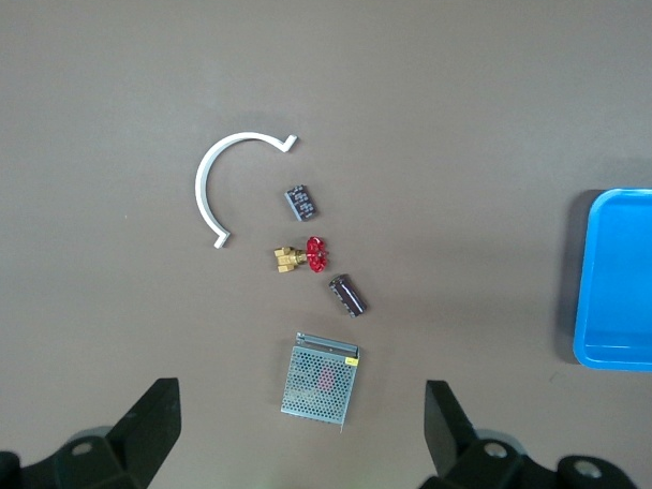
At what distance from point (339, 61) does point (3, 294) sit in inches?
25.34

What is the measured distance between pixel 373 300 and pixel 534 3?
47.3 cm

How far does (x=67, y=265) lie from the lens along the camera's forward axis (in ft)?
2.15

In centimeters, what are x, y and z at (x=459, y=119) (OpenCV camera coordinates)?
(19.1, -17.9, 59.1)

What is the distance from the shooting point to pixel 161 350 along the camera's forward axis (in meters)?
0.67

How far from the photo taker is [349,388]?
62.8 centimetres

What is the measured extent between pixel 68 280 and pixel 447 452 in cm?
70.0

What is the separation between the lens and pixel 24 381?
0.69 metres

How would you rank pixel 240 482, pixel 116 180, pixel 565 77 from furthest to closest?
pixel 240 482 > pixel 116 180 > pixel 565 77

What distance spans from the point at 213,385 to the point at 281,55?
519 mm

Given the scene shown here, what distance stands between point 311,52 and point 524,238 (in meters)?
0.41

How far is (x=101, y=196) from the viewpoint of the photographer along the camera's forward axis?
0.64m

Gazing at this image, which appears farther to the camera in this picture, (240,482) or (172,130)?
(240,482)

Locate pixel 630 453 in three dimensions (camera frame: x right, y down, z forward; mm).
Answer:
(481, 330, 649)

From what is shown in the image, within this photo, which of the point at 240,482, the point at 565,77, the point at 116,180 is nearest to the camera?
the point at 565,77

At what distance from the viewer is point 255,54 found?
1.947 ft

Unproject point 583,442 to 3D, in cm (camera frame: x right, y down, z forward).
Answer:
(41.0, 31.4, 65.1)

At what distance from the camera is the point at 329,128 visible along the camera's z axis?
1.978ft

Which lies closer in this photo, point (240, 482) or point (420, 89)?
point (420, 89)

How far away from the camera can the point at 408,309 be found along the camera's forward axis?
63.6 centimetres

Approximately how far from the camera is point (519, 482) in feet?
0.32

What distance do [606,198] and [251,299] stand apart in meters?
0.53

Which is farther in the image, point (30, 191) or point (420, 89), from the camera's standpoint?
point (30, 191)
